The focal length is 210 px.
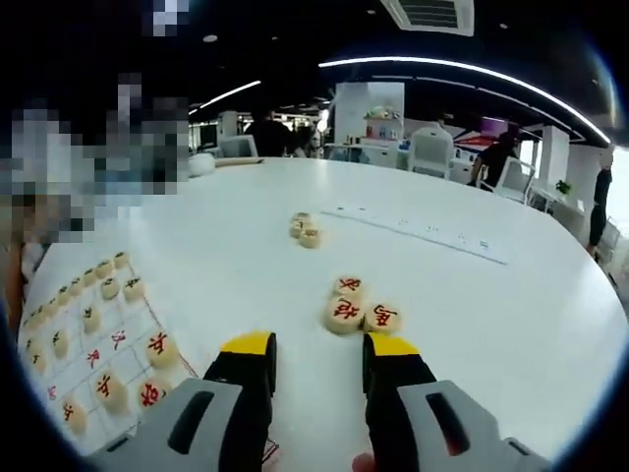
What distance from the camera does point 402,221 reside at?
29.4cm

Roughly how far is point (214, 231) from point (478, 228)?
1.374 ft

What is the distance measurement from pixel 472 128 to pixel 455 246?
5.68 meters

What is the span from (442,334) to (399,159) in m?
3.02

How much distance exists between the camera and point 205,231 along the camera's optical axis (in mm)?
262

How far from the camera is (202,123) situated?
4.24 meters

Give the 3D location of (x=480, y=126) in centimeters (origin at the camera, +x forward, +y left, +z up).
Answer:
(346.0, -407.7, 281.1)

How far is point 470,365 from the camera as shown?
0.09 meters

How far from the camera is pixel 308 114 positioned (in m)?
4.52

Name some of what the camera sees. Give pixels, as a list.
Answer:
- white table (490, 315)

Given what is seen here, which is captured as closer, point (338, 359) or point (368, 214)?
point (338, 359)

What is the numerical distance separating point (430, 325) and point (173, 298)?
0.700 ft

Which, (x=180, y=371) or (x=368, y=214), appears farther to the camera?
(x=368, y=214)

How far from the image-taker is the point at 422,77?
3223mm

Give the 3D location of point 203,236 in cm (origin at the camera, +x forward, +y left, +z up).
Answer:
(24.9, 15.4, 0.2)

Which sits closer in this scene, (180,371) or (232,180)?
(180,371)

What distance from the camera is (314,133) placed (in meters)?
4.66

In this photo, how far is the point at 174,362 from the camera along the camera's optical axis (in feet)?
0.30
